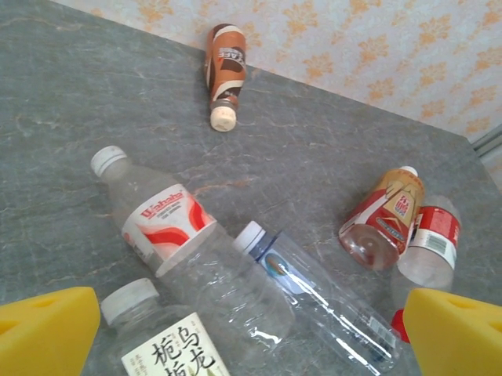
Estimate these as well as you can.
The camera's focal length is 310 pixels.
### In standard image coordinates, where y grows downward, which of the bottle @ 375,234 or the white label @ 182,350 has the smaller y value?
the bottle

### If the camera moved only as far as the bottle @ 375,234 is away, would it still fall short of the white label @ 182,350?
no

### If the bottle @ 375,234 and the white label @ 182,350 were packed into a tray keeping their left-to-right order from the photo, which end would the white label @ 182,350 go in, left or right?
left

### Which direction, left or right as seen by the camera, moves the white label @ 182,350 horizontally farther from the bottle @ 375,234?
left

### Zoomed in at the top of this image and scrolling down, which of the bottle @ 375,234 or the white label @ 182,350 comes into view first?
the bottle

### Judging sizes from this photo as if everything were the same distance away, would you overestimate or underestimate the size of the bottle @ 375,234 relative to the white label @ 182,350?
underestimate

